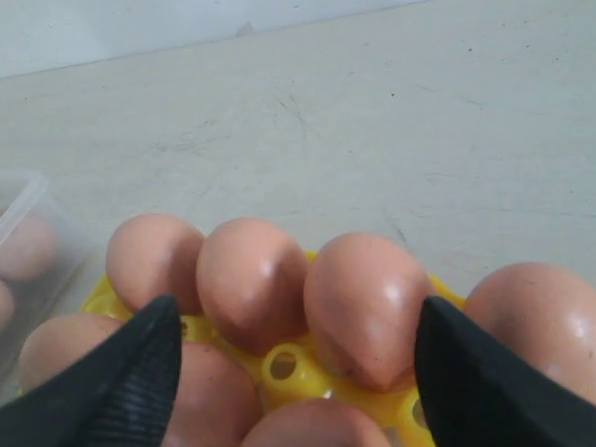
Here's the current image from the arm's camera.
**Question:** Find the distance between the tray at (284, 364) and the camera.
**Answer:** 16.7 cm

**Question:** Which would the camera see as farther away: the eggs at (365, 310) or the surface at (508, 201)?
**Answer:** the surface at (508, 201)

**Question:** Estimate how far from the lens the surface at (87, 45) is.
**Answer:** 52.0 cm

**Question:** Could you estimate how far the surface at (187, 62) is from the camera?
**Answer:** 45.3 cm

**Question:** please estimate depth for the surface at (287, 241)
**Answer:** 18.2 cm

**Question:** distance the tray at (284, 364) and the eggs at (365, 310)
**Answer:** 3.9 cm

